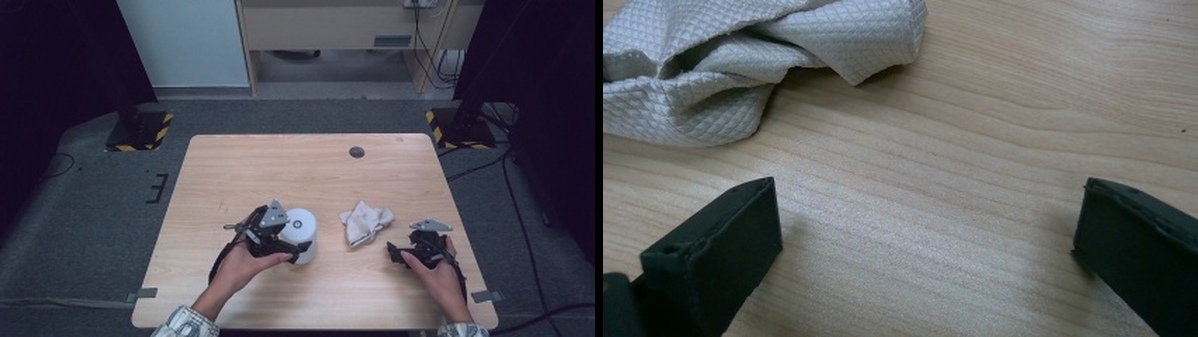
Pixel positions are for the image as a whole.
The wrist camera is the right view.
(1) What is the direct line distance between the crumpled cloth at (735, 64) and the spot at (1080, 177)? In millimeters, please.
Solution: 119
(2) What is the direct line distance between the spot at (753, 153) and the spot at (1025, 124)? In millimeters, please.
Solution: 101
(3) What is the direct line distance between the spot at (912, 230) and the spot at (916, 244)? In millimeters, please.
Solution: 5
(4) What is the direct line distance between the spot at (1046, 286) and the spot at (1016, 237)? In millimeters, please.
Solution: 16
